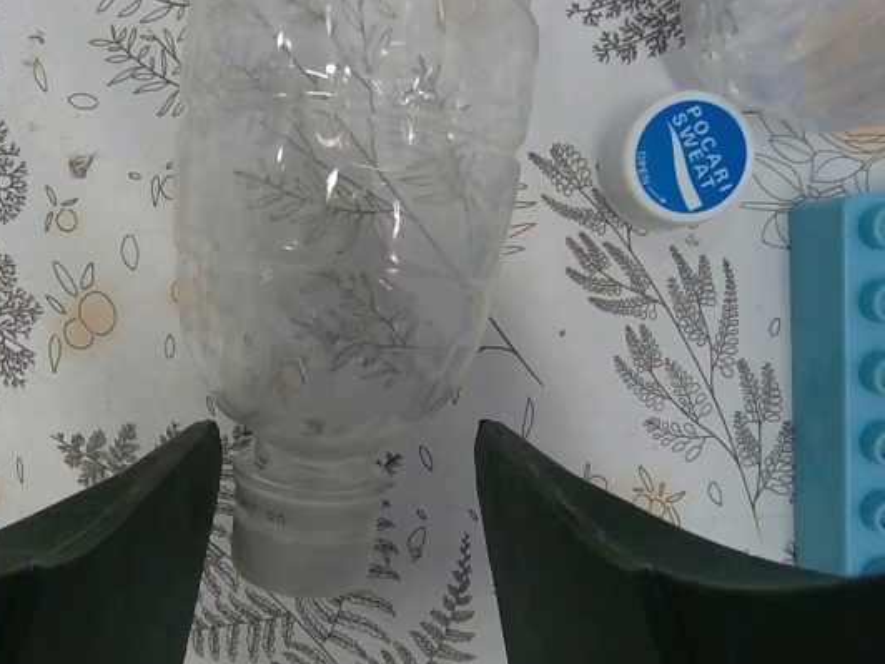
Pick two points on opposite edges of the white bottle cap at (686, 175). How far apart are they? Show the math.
True size ≈ 2.7 cm
Edges: (644, 112), (713, 215)
Size in the image = √((713 - 644)² + (215 - 112)²) = 124 px
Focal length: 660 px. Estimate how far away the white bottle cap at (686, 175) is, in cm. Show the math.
Distance from the camera = focal length × true size / size in the image = 660 × 2.7 / 124 = 14.4 cm
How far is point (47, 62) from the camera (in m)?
0.16
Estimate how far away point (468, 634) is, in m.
0.17
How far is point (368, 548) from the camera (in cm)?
13.1
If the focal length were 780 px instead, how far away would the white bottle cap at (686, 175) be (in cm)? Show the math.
Distance from the camera = focal length × true size / size in the image = 780 × 2.7 / 124 = 17.0 cm
